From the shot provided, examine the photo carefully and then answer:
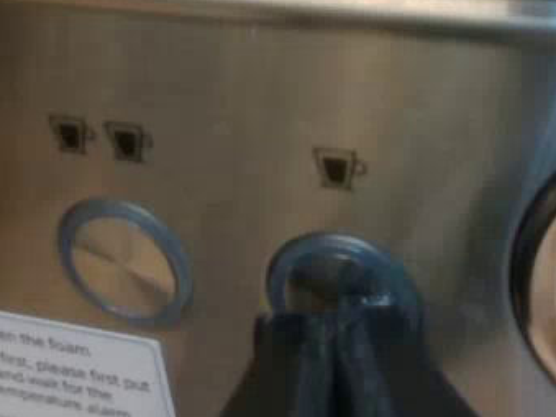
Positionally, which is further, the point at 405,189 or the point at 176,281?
the point at 176,281

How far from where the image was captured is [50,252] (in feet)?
0.448

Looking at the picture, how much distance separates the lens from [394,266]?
0.117 meters

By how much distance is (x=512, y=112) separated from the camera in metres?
0.100

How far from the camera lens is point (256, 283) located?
0.127 meters

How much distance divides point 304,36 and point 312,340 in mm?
32

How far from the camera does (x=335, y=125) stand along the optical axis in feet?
0.357

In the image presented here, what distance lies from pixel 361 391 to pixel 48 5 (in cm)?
5.5

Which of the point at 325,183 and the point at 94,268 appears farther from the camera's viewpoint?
the point at 94,268

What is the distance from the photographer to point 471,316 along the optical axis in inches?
4.61

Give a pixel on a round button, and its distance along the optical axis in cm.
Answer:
[337, 274], 12.1 cm

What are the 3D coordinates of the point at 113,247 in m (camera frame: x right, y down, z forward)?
(-0.021, 0.005, 0.132)

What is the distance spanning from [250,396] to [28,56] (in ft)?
0.166

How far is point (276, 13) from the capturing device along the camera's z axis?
0.104m

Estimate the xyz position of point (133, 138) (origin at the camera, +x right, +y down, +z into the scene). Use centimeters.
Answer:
(-1.7, -0.8, 12.0)

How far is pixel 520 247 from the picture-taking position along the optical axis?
109 mm
